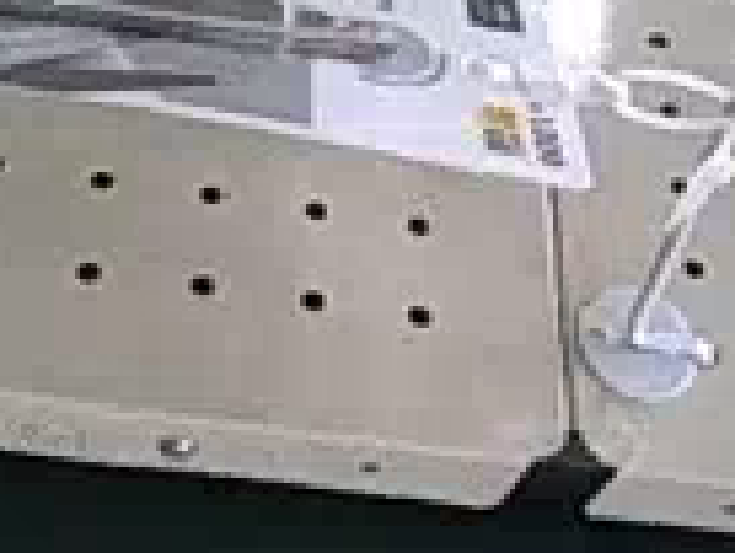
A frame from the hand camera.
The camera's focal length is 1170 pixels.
<question>Can you tell how far point (x=270, y=56) is from the camera in millimeters? A rough figure will do.</question>
<answer>It's roughly 223 mm from the lens.</answer>
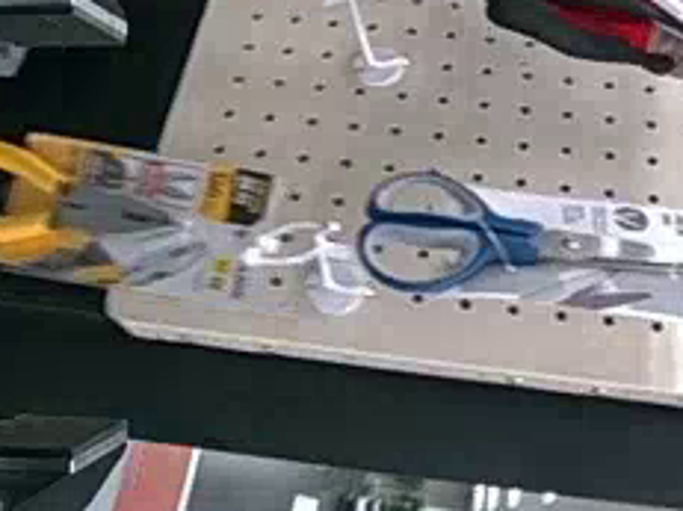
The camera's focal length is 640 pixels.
<question>Can you tell how far point (x=637, y=57) is from the camera in millimeters? A rough figure will do.</question>
<answer>It's roughly 348 mm from the lens.</answer>
